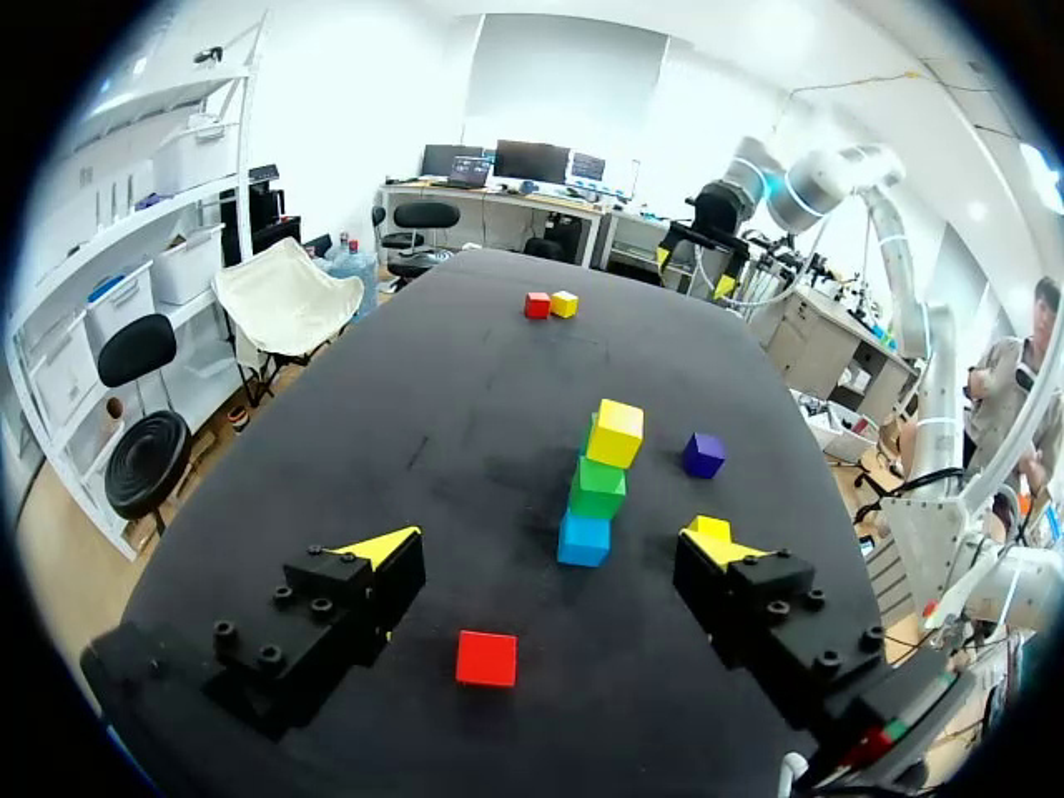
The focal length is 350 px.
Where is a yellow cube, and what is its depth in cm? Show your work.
Pixel: (615, 441)
Edges: (607, 464), (626, 406)
Apparent size = √((626 − 607)² + (464 − 406)²) = 61 px
Real size ≈ 4.1 cm
Depth = focal length × real size / apparent size = 350 × 4.1 / 61 = 23.5 cm
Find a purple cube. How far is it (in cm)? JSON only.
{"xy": [704, 453], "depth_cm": 30.5}
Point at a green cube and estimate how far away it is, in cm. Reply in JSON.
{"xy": [596, 494], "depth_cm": 21.6}
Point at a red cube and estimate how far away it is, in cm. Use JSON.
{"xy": [486, 655], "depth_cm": 14.9}
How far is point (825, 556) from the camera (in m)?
0.26
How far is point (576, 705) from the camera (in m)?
0.15
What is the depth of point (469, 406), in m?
0.34
